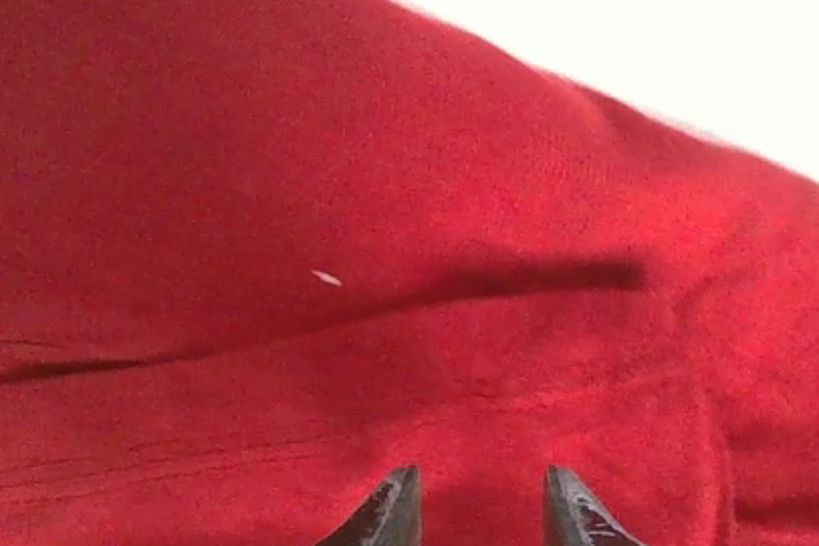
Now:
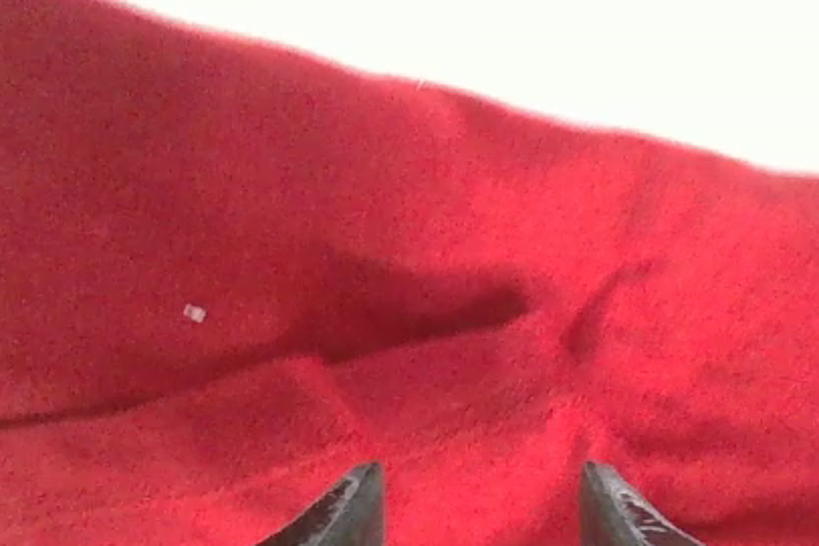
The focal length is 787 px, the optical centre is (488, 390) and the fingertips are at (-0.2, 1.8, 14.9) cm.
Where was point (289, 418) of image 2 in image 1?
[415, 370]
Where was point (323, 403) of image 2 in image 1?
[449, 357]
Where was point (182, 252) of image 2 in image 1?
[324, 215]
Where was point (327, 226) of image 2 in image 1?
[470, 204]
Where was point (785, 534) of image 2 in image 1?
out of view
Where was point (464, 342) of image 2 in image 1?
[585, 313]
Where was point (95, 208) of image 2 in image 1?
[246, 158]
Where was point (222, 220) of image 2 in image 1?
[369, 190]
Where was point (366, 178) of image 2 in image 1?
[515, 159]
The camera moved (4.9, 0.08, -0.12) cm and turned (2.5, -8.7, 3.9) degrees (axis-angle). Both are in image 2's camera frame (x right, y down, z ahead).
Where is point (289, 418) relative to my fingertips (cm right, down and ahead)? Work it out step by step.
Match in image 1: (415, 370)
Lens distortion: small
Without the rotation = (415, 370) rotated by (-2.5, 8.7, -3.9) degrees = (535, 405)
Shift in x = 535 - 289 = 246 px
Pixels from centre = 535 - 488 = 47 px
Depth = (focal length * move right - pixels from centre * move ahead) / shift = (787 * 4.9 - 47 * (-0.12)) / 246 = (3856.3 - (-5.64)) / 246 = 3861.94 / 246 = 15.7 cm
Right of the camera = (x - centre x) * depth / focal length = (289 - 488) * 15.7 / 787 = -4.0 cm
Down from the camera = (y - centre y) * depth / focal length = (418 - 390) * 15.7 / 787 = 0.6 cm
From the fingertips = (right, down, depth) - fingertips = (-4.0, 0.6, 15.7) - (-0.2, 1.8, 14.9) = (-3.8, -1.2, 0.8) cm
Would the fingertips close on that exact spot? maybe
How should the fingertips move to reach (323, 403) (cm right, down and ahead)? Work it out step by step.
Match in image 1: (449, 357)
Lens distortion: small
Without the rotation = (449, 357) rotated by (-2.5, 8.7, -3.9) degrees = (568, 390)
Shift in x = 568 - 323 = 245 px
Pixels from centre = 568 - 488 = 80 px
Depth = (focal length * move right - pixels from centre * move ahead) / shift = (787 * 4.9 - 80 * (-0.12)) / 245 = (3856.3 - (-9.6)) / 245 = 3865.9 / 245 = 15.8 cm
Right of the camera = (x - centre x) * depth / focal length = (323 - 488) * 15.8 / 787 = -3.3 cm
Down from the camera = (y - centre y) * depth / focal length = (403 - 390) * 15.8 / 787 = 0.3 cm
From the fingertips = (right, down, depth) - fingertips = (-3.3, 0.3, 15.8) - (-0.2, 1.8, 14.9) = (-3.1, -1.5, 0.9) cm
Would the fingertips close on that exact spot? no
